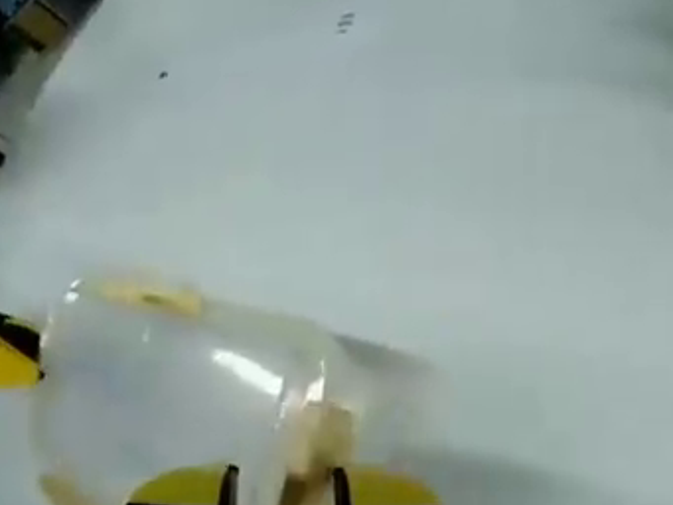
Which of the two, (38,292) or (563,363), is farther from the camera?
(38,292)

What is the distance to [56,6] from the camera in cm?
333.0

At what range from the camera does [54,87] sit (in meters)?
0.610

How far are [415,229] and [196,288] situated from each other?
0.141 meters

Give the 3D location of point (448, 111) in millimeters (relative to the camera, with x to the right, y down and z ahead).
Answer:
(67, -82, 228)

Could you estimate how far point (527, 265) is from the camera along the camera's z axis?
18.0 cm

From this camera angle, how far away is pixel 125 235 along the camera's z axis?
311 millimetres

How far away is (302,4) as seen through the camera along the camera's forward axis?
1.103 feet

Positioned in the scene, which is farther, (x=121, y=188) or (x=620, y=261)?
(x=121, y=188)

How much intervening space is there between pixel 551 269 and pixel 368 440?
0.378 feet

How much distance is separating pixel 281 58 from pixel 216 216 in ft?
0.478

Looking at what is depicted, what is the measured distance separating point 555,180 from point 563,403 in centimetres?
10.6

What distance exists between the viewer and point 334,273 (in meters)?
0.219

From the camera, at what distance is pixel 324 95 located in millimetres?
274

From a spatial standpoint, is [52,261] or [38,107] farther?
[38,107]

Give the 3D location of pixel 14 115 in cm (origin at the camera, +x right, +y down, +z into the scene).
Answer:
(-312.4, -147.4, 310.1)

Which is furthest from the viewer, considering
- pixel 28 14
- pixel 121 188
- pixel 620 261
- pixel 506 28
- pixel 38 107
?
pixel 28 14

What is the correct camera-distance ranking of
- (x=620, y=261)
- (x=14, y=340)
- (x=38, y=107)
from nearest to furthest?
(x=620, y=261), (x=14, y=340), (x=38, y=107)

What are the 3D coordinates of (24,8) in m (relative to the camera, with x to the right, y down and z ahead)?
(-3.364, -2.927, 3.157)

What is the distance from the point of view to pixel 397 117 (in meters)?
0.242

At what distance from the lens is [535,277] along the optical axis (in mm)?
176

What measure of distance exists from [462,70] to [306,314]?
176 millimetres

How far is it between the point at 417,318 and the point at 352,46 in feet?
0.675
